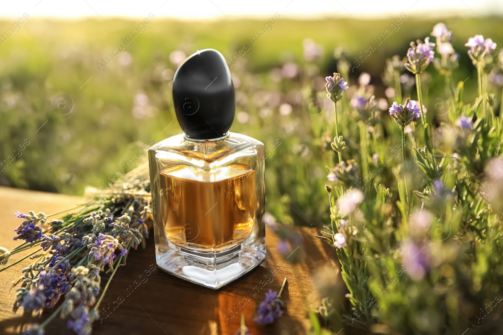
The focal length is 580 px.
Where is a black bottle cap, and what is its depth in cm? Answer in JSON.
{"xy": [204, 96], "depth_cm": 25.1}
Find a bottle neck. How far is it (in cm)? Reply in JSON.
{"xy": [207, 139], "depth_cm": 26.1}
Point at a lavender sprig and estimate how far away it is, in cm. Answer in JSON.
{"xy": [270, 307], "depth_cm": 24.6}
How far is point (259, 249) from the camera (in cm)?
28.8
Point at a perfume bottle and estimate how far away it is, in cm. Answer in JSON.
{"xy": [207, 181], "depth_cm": 25.9}
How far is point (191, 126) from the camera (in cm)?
25.8
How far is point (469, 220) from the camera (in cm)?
24.2
